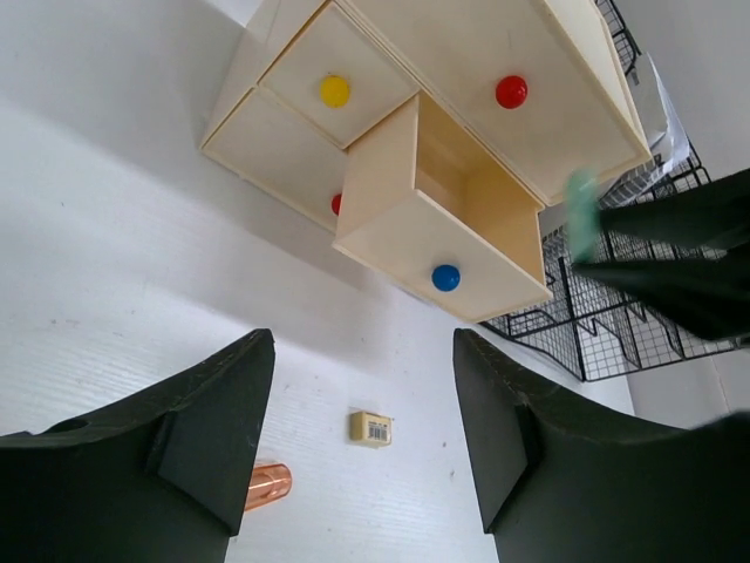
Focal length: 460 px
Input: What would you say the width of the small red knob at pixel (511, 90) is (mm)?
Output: 19
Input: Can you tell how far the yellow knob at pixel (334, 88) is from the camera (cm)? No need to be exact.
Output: 28
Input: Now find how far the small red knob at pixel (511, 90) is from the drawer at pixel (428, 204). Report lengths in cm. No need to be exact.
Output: 9
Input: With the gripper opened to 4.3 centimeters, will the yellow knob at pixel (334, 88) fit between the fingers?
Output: yes
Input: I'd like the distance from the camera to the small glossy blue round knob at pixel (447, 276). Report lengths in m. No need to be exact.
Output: 0.31
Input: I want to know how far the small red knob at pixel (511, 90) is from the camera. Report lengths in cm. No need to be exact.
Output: 28
